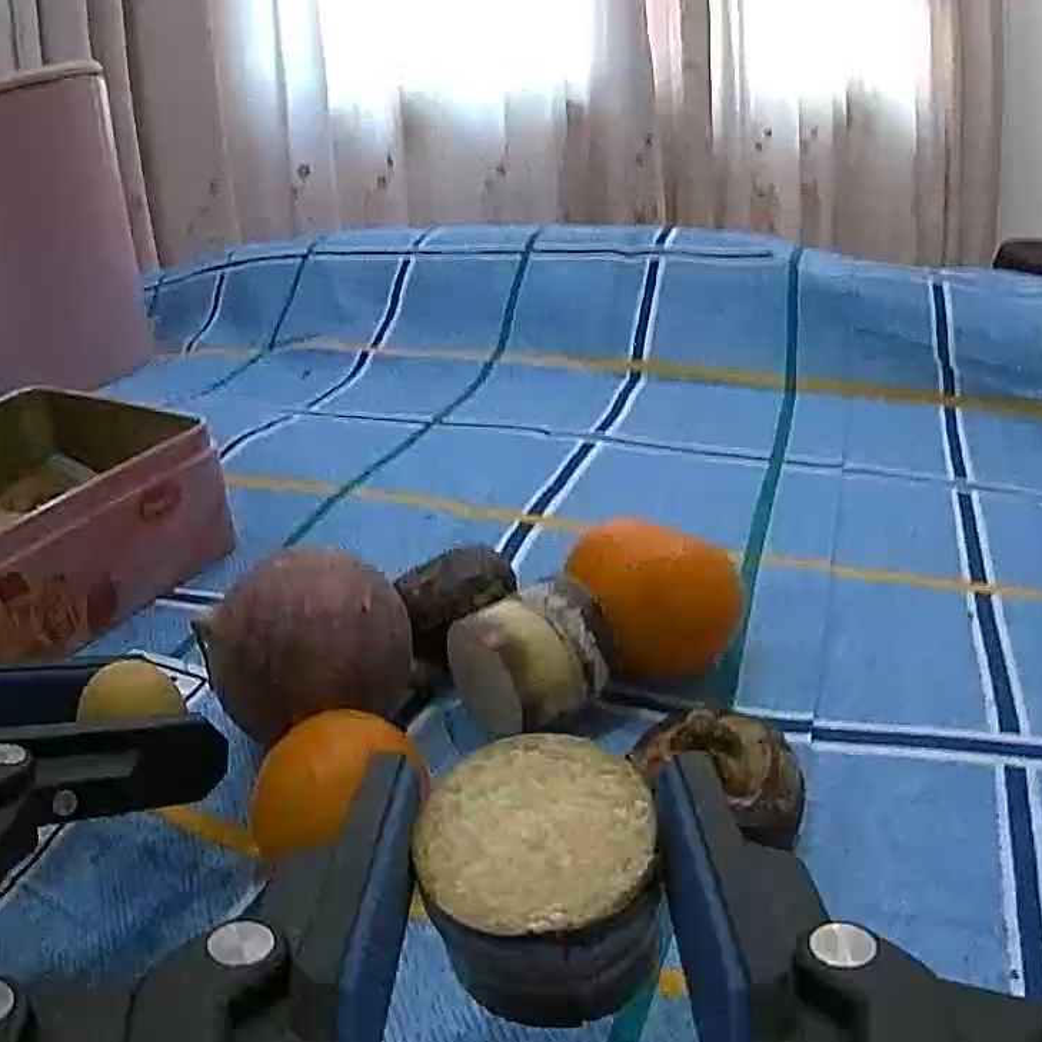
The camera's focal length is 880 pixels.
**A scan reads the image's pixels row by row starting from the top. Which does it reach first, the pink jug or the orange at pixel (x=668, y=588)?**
the pink jug

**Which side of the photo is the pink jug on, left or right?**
left

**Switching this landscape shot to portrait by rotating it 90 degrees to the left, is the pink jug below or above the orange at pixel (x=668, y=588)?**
below

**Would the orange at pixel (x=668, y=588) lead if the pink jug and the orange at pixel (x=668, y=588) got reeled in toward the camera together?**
yes

